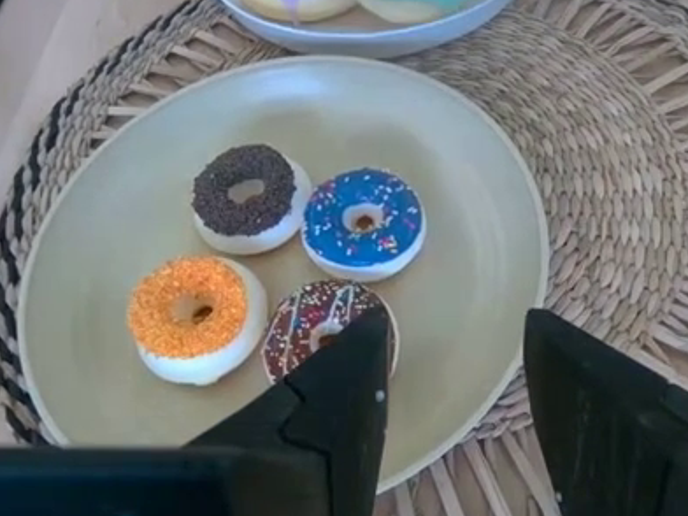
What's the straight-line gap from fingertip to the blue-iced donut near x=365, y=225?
12.0 cm
